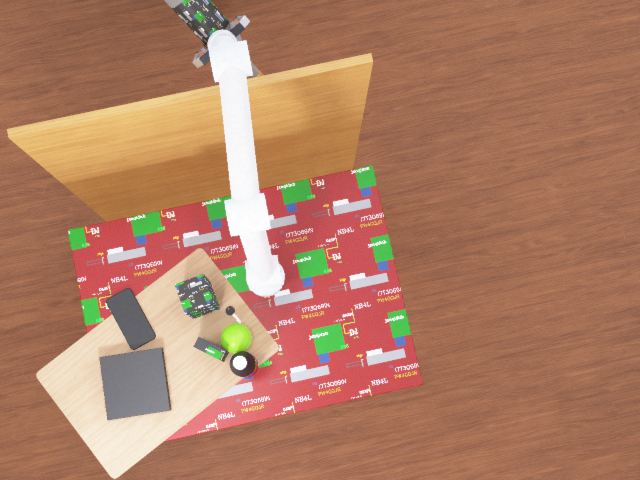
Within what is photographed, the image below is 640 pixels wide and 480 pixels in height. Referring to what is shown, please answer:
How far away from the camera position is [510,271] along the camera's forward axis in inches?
139.32

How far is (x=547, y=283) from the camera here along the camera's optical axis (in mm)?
3534

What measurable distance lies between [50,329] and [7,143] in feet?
2.141

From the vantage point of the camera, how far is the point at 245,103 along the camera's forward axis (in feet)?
6.971

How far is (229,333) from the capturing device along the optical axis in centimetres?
255.8

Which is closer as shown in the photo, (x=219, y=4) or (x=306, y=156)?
(x=306, y=156)

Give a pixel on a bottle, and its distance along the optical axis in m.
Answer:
(243,364), 2.383 m

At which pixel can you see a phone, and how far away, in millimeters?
[131,318], 2618 millimeters

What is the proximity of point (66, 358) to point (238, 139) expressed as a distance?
0.851 meters

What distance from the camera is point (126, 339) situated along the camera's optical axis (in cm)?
261.1

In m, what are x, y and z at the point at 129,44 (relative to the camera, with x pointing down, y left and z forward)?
(-0.674, 0.657, 3.641)

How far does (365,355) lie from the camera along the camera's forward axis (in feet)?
8.594

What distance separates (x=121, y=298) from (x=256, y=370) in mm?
382

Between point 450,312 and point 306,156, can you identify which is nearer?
point 306,156

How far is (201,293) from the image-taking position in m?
2.457

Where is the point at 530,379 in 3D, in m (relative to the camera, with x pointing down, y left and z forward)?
(0.461, -0.695, 3.487)

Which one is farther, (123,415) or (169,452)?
(169,452)

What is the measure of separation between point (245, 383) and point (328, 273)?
0.342m

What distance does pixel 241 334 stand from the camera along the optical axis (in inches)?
100.69
